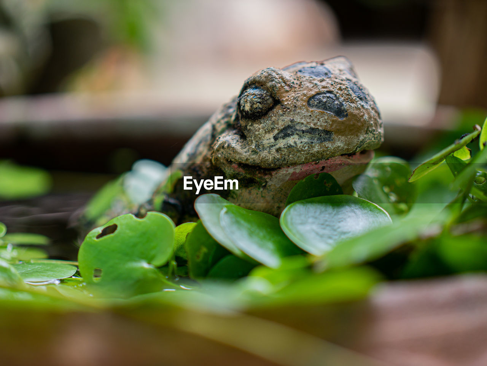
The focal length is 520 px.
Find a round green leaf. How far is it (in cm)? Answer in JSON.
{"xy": [330, 221], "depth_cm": 17.4}
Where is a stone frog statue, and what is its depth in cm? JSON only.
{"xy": [277, 138], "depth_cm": 19.4}
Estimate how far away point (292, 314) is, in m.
0.135
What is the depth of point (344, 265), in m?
0.140
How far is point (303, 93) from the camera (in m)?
0.195
